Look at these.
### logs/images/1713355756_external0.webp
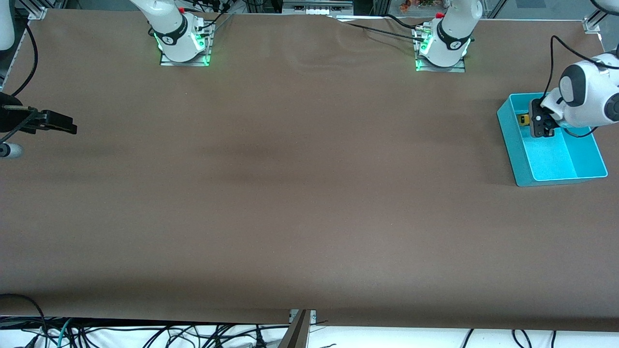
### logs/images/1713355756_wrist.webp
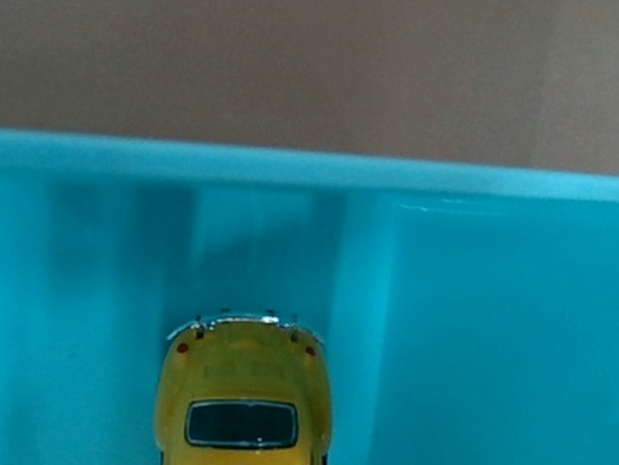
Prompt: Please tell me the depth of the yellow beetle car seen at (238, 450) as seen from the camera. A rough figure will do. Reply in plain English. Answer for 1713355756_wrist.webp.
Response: 14 centimetres.

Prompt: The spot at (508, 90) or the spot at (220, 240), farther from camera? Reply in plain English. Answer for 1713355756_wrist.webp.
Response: That would be the spot at (508, 90).

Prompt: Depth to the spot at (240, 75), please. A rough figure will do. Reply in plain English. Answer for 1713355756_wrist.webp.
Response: Estimated at 18 centimetres.

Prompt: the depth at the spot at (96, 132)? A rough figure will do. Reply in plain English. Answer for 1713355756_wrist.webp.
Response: It's about 17 centimetres away.

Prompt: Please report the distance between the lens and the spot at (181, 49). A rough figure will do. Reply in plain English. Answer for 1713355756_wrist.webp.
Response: I'd estimate 17 centimetres.

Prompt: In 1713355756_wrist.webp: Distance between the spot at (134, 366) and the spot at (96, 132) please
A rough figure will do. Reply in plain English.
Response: Looks like 6 centimetres.

